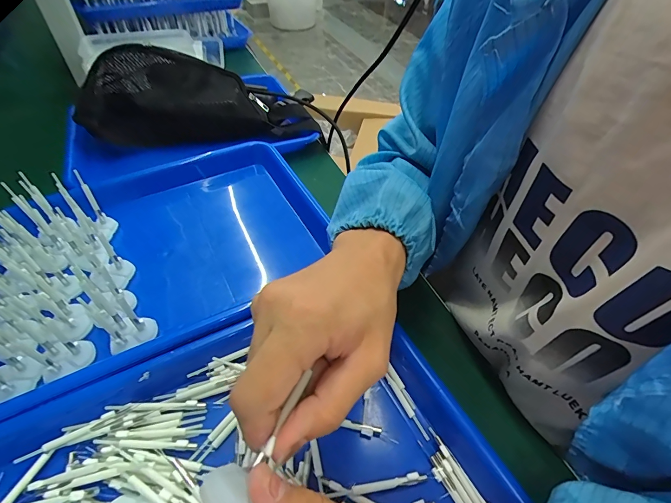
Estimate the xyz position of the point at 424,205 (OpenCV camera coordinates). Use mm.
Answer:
(65, -34, 257)

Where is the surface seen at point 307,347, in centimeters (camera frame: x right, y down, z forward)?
(-1.3, 4.4, 16.1)

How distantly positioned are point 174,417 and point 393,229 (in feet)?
0.708

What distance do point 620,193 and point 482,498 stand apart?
20.7cm

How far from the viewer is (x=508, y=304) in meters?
0.259

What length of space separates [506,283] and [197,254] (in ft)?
0.973

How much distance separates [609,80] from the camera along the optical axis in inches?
6.04

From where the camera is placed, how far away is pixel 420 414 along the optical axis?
10.62 inches

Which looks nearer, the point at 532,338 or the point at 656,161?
the point at 656,161

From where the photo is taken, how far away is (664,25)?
0.440 ft

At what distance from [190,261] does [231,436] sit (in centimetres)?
18.4

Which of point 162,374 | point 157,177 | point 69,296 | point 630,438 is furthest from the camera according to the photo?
point 157,177

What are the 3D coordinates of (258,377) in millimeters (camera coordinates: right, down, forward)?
(-35, 56, 158)

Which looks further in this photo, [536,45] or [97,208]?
[97,208]

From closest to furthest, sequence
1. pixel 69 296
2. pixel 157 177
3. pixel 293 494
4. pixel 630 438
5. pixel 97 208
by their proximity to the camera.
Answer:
1. pixel 293 494
2. pixel 630 438
3. pixel 69 296
4. pixel 97 208
5. pixel 157 177

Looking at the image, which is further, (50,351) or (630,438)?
(50,351)

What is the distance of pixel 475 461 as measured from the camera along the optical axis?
0.248 metres

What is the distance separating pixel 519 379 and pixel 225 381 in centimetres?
22.2

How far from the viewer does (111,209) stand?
0.413m

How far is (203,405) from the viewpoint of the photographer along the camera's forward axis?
0.271 metres

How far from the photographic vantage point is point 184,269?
0.363m

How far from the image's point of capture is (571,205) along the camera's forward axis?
18.5cm

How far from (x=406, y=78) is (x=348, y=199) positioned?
0.140 m
